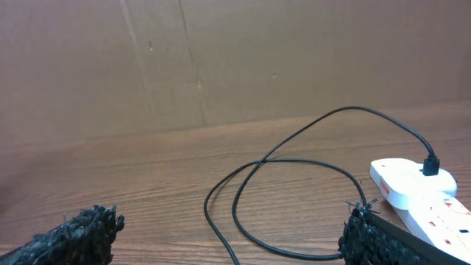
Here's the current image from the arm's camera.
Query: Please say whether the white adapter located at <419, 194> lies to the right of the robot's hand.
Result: yes
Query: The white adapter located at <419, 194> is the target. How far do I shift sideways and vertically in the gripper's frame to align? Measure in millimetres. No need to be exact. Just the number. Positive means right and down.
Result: 205, 101
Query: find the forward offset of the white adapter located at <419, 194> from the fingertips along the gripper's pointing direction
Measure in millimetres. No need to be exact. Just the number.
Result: 139
